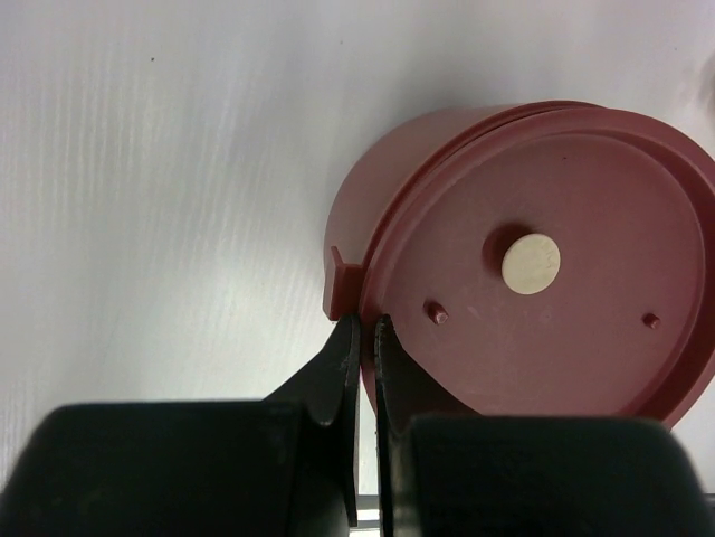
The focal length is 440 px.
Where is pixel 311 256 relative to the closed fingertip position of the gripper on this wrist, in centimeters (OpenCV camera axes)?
(-2.9, -2.6, 8.6)

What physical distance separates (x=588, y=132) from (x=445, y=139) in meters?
0.045

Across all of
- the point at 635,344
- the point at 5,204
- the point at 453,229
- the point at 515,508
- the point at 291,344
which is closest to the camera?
the point at 515,508

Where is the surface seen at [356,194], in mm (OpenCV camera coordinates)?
(-3, -35, 201)

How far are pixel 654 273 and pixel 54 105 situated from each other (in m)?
0.252

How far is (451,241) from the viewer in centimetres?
14.3

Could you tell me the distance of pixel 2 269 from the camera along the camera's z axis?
0.200m

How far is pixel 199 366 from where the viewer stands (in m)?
0.241

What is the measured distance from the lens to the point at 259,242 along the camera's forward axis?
22.6 cm

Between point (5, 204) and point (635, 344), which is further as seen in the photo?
point (5, 204)

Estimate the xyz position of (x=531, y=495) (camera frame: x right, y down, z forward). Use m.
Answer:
(0.011, 0.015, 0.029)

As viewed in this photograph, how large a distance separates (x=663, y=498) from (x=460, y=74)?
22.8 centimetres

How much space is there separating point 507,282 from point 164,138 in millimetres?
163

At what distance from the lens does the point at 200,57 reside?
192mm

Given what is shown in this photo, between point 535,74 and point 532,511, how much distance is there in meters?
0.252

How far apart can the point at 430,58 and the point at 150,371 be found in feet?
0.722

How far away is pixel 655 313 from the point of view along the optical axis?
0.167m

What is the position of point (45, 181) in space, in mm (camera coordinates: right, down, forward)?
(-142, -39, 193)

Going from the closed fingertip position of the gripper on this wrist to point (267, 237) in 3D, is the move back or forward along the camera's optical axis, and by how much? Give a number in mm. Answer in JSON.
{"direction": "forward", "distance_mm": 77}

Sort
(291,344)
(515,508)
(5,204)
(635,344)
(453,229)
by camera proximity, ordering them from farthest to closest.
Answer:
(291,344), (5,204), (635,344), (453,229), (515,508)

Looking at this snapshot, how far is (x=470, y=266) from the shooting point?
0.147 metres

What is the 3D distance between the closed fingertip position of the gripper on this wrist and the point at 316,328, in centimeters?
10.6

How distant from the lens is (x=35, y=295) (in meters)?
0.207

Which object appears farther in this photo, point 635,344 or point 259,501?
point 635,344

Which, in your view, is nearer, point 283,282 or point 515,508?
point 515,508

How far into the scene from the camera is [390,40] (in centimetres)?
20.9

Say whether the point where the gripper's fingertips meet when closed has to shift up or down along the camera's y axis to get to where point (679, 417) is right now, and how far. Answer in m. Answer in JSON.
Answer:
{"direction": "down", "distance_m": 0.041}
